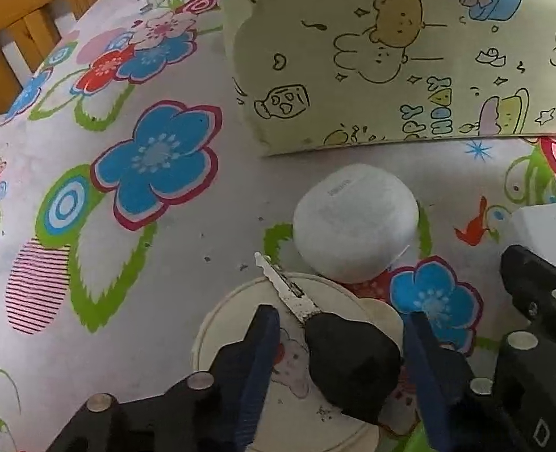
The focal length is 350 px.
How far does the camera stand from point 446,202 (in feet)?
0.504

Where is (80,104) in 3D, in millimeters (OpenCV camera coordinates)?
(-164, -95, 239)

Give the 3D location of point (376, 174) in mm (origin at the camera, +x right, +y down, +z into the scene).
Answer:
(42, -22, 145)

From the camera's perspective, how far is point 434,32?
109 millimetres

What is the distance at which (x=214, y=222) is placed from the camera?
16.5 centimetres

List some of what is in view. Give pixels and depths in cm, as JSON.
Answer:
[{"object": "black-headed key", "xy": [351, 364], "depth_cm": 10.9}, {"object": "round cream dish", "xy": [233, 317], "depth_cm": 13.2}, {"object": "yellow cartoon-print box", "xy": [391, 56], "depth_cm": 12.0}, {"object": "white oval earbud case", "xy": [354, 220], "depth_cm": 13.5}]

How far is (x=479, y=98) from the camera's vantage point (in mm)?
139

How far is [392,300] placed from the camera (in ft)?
0.441

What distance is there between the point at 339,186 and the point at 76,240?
14.4 centimetres

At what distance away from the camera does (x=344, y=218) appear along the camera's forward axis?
136 millimetres

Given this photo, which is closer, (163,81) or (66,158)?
(66,158)

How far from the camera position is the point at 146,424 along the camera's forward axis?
69mm

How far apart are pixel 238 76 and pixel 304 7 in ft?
0.130

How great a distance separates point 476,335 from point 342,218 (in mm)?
74

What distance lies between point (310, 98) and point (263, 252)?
0.069 m

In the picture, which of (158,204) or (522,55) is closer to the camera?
(522,55)

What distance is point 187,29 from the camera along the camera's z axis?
0.904 feet

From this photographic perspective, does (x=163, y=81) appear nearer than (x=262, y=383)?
No
